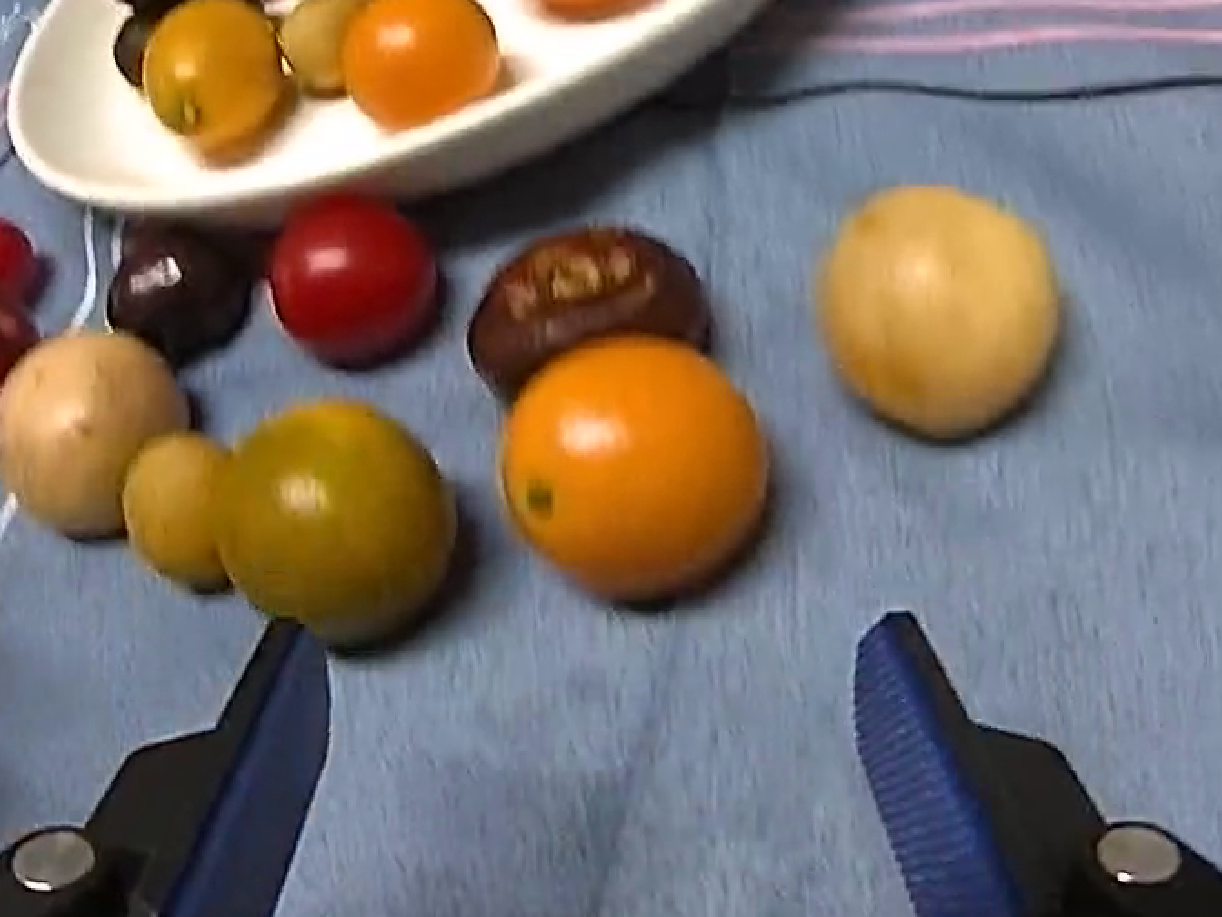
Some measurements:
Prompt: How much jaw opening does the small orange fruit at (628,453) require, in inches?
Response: roughly 1.5 in

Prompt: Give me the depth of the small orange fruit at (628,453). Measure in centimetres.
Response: roughly 15.2 cm

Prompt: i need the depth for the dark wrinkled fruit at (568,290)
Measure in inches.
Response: roughly 7.6 in

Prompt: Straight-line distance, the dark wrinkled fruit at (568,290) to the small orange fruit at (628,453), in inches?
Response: roughly 1.9 in

